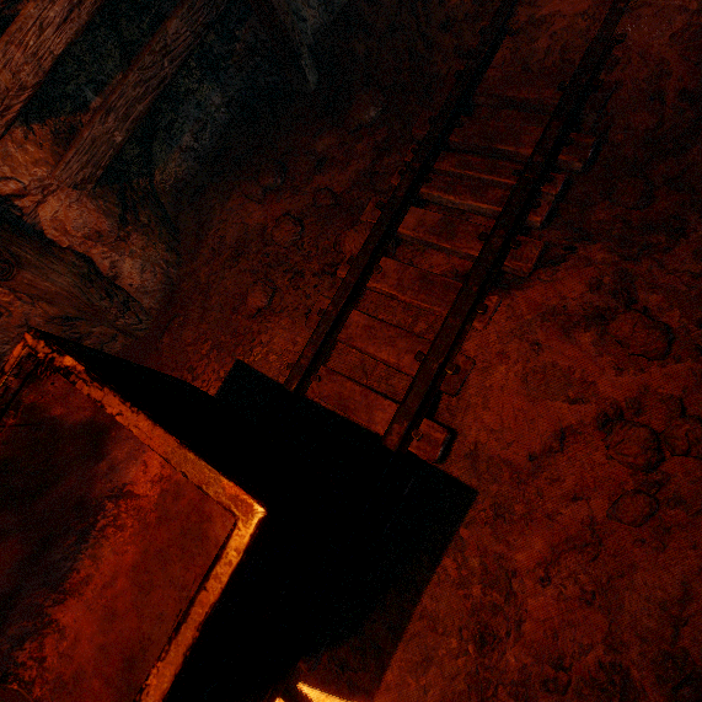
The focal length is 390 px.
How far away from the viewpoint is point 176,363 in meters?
2.95

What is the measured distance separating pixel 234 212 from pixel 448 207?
175 cm

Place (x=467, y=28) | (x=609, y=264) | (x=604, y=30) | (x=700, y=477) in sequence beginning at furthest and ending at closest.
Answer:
(x=467, y=28) → (x=604, y=30) → (x=609, y=264) → (x=700, y=477)

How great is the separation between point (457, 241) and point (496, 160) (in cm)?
81

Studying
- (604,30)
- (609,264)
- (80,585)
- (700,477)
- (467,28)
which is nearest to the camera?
(80,585)

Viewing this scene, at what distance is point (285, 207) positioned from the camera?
3.23 metres

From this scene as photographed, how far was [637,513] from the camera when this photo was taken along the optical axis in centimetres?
185

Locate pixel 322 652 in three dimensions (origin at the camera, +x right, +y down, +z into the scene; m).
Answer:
(-0.15, 1.54, 2.03)

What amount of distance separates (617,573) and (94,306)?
3.45m

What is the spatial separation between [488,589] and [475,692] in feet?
1.46

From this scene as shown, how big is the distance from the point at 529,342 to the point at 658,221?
3.63ft

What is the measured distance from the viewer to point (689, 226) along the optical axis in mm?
2284

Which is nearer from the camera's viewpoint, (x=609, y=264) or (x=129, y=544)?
(x=129, y=544)

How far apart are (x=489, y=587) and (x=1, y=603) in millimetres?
2068

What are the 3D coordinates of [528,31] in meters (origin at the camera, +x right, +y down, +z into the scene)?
(1.25, -2.26, 2.78)

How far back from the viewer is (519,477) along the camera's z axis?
2104 millimetres

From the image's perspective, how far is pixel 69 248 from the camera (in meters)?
2.62

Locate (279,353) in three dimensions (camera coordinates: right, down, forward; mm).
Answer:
(-476, 14, 2612)

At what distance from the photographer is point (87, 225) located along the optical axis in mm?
2680

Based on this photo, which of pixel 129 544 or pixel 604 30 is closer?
pixel 129 544

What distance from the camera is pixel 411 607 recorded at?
1971 mm

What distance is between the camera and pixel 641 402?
196 centimetres

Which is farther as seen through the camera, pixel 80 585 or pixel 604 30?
pixel 604 30
